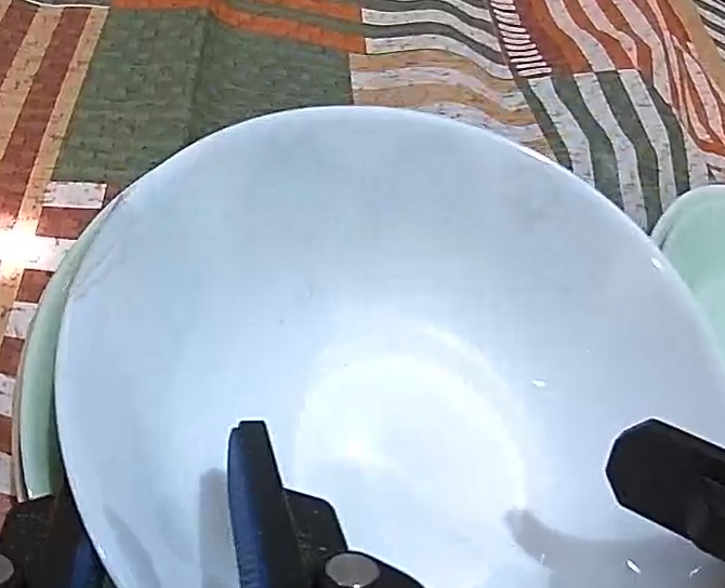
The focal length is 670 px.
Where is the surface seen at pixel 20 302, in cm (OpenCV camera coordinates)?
(-9.9, 0.3, 17.6)

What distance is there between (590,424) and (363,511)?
6.3cm

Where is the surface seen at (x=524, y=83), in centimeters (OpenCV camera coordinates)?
(8.2, -9.8, 30.4)

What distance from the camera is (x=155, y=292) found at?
12.1cm

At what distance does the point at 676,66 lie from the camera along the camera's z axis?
0.359 metres

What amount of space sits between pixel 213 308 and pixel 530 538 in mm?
95

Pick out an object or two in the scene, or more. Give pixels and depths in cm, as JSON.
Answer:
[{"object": "pale blue bowl", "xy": [391, 334], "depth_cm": 16.7}]

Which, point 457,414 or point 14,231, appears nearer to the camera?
point 457,414

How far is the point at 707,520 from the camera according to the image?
10.7 cm

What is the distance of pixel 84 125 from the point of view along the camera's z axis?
217mm

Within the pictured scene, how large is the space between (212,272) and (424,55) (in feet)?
0.643

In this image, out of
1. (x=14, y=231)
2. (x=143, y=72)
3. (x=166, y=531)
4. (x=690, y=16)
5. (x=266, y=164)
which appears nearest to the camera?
(x=166, y=531)

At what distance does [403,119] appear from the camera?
0.159 m

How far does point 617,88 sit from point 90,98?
9.49 inches

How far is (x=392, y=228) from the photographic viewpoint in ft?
0.540

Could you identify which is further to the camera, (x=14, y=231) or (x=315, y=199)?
(x=14, y=231)

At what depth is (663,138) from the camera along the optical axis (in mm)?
283

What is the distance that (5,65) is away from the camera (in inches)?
8.70
